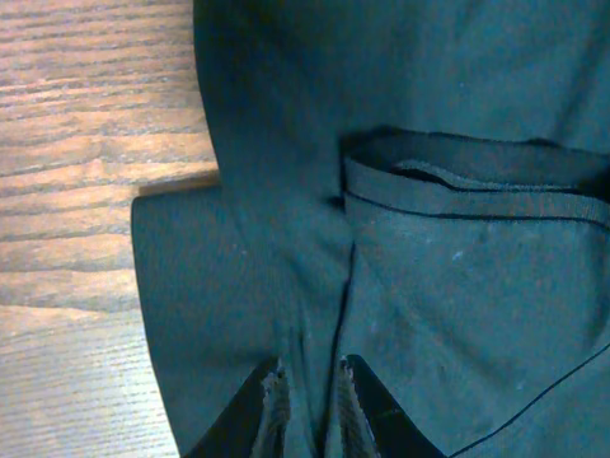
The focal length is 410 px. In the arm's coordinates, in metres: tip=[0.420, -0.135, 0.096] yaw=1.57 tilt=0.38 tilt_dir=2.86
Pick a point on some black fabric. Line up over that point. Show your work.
Black fabric: pixel (333, 76)
Spot straight below the gripper: (288, 280)
Error right in the image ≈ 0.020 m
Error up in the image ≈ 0.094 m
Image right, in the arm's axes = (cos(yaw), sin(yaw)) = (cos(1.57), sin(1.57)) = (0.001, 1.000)
Image up, in the arm's axes = (-sin(yaw), cos(yaw)) = (-1.000, 0.001)
Move = error right × image right + error up × image up = 0.020 × (0.001, 1.000) + 0.094 × (-1.000, 0.001) = (-0.094, 0.020) m
Goal = tip + move = (0.420, -0.135) + (-0.094, 0.020) = (0.326, -0.115) m
Distance to move = √((-0.094)² + 0.020²) = 0.096 m
Already lined up (within 0.02 m)? 0.096 ≥ 0.02, so no
